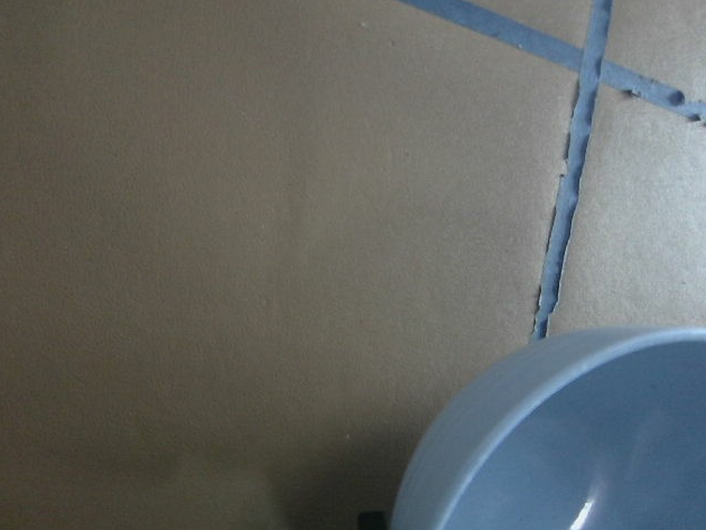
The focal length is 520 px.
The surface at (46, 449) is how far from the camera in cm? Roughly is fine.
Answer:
About 15 cm
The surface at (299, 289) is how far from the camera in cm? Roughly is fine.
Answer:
About 17 cm
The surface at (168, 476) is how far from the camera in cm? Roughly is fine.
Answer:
About 16 cm
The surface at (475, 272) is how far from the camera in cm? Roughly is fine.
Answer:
About 19 cm
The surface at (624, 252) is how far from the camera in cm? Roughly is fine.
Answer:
About 21 cm
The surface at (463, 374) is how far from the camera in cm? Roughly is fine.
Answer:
About 19 cm
